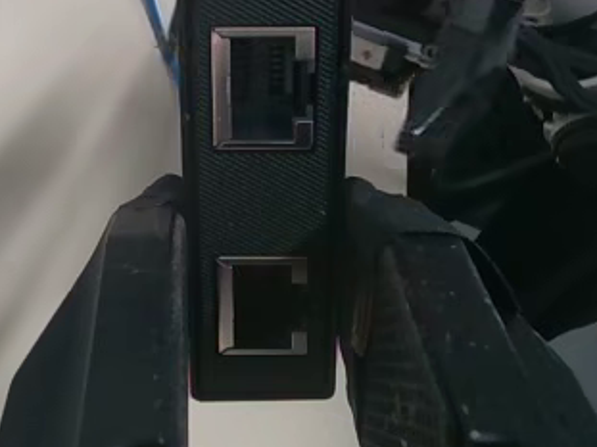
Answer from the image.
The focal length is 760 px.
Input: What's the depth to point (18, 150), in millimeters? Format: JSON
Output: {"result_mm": 283}
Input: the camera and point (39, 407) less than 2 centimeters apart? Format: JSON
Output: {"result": false}
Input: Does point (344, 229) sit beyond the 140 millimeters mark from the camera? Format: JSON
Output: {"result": false}
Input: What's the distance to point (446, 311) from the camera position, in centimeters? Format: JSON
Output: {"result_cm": 7.1}
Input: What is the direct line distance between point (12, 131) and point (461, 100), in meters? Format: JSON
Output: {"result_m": 0.191}
